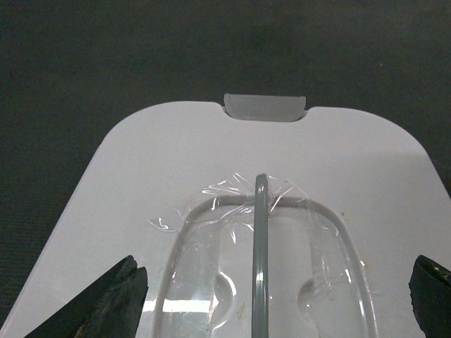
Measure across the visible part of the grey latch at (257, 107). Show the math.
Actual size: about 5.8 cm
Opposite edges: (225, 106), (304, 109)
Size in the image = sqrt((304 - 225)^2 + (109 - 106)^2) = 79 px
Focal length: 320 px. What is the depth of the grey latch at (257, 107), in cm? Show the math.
Distance from the camera = focal length * actual size / size in the image = 320 * 5.8 / 79 = 23.5 cm
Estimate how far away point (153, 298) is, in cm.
14.8
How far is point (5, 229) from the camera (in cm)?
19.9
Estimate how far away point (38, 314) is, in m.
0.139
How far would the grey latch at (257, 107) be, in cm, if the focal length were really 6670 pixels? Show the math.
Distance from the camera = focal length * actual size / size in the image = 6670 * 5.8 / 79 = 489.7 cm
